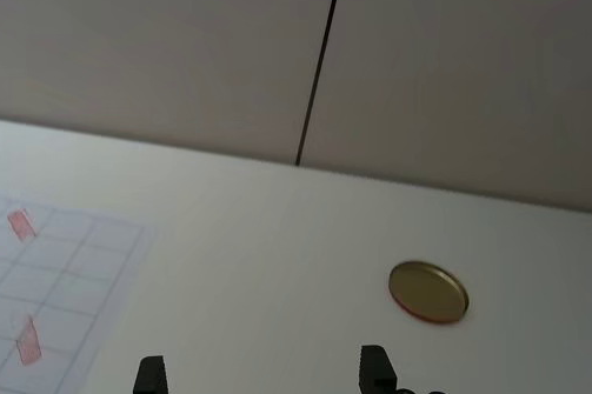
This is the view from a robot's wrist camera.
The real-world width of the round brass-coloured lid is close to 0.06 m.
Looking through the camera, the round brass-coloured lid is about 0.37 m away.
